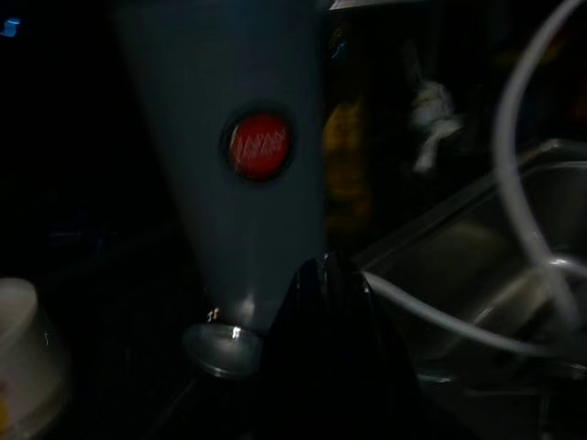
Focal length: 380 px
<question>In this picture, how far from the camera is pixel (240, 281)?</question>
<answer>0.263 meters</answer>
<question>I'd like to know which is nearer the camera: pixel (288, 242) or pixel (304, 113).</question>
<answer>Pixel (304, 113)</answer>
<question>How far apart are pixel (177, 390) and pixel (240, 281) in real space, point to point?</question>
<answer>0.084 meters</answer>
